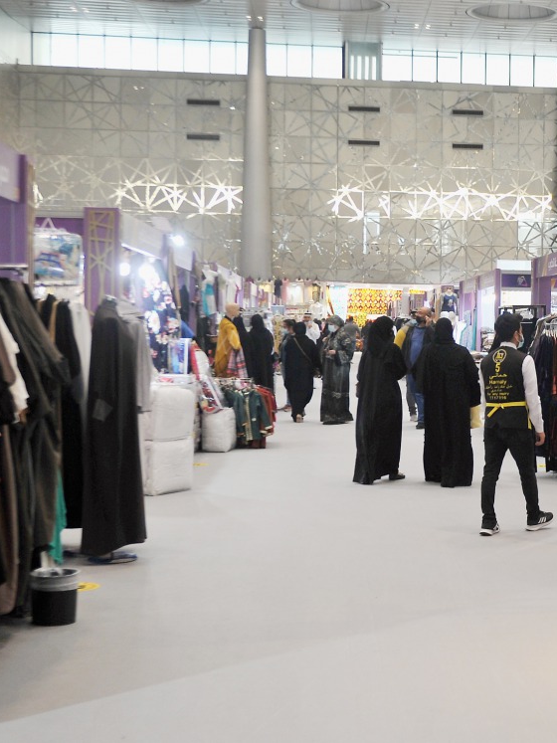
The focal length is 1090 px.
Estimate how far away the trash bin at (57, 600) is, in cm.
485.5
